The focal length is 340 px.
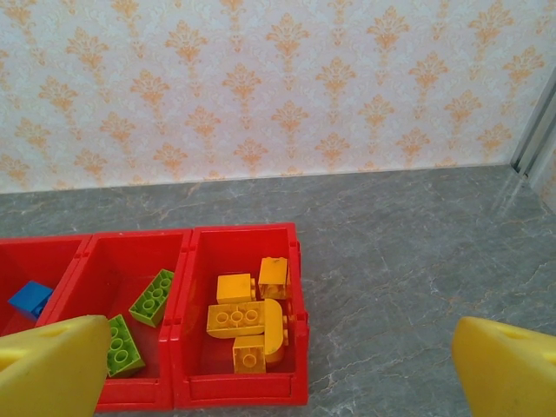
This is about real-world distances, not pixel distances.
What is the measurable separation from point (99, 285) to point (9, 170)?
38.4 cm

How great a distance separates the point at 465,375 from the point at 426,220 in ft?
1.464

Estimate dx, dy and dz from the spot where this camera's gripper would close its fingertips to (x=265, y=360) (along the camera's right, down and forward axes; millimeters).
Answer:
(-16, 118, 241)

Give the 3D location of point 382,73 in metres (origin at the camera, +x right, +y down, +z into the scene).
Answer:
(0.154, -0.202, 0.515)

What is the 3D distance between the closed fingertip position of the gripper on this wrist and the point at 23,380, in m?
0.057

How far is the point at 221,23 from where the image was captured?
18.25 inches

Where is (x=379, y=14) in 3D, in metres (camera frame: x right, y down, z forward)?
(0.134, -0.263, 0.462)

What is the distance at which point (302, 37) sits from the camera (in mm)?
479

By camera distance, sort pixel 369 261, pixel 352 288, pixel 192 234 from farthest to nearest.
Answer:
pixel 369 261, pixel 352 288, pixel 192 234

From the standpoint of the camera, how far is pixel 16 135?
56.1 cm

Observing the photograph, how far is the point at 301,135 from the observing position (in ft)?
1.903

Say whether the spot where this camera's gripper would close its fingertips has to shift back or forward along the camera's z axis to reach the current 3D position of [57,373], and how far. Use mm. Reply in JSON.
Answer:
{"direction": "back", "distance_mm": 21}

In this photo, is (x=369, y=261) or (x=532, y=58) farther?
(x=532, y=58)

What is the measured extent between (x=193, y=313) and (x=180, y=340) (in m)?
0.042

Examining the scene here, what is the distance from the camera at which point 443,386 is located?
0.332 meters

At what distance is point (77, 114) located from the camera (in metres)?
0.541

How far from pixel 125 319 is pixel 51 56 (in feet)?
1.274

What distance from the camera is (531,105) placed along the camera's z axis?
1.819 feet

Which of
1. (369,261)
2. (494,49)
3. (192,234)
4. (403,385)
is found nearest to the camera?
(403,385)

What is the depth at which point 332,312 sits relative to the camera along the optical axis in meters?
0.398

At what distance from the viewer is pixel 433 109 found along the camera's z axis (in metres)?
0.555

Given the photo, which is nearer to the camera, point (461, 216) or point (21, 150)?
point (461, 216)

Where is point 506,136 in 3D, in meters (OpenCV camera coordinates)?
(0.396, -0.121, 0.592)

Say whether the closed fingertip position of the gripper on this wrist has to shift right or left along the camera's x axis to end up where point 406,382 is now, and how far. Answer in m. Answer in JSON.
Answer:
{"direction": "right", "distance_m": 0.124}

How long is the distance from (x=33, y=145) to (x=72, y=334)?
63.7 centimetres

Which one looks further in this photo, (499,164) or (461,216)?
(499,164)

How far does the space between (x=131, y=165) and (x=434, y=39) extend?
0.531 meters
